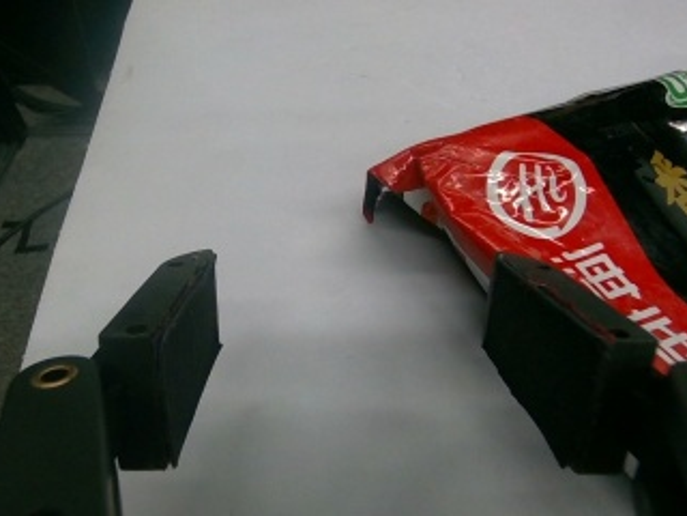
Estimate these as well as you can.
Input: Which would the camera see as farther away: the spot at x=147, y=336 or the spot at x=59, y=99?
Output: spot at x=59, y=99
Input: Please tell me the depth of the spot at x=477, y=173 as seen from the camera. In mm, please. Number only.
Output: 132
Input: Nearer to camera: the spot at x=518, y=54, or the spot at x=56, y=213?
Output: spot at x=518, y=54
